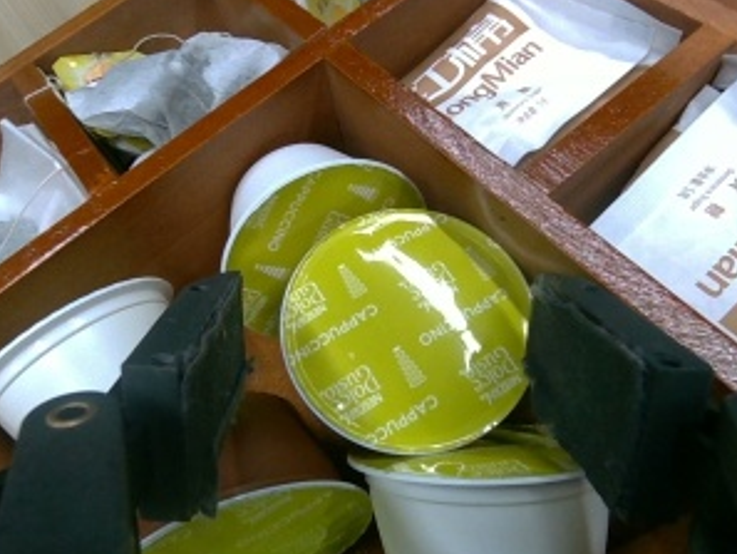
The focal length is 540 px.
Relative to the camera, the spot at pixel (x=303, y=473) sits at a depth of 9.6 centimetres.
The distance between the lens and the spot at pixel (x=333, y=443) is 11.0 centimetres.
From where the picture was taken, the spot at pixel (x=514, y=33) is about 14.5 centimetres away.
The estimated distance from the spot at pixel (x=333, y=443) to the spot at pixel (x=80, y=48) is 13.1 centimetres.
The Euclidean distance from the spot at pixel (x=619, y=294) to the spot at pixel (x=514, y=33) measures 8.3 centimetres.
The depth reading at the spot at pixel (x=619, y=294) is 9.7 centimetres.
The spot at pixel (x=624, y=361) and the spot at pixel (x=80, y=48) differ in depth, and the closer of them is the spot at pixel (x=624, y=361).
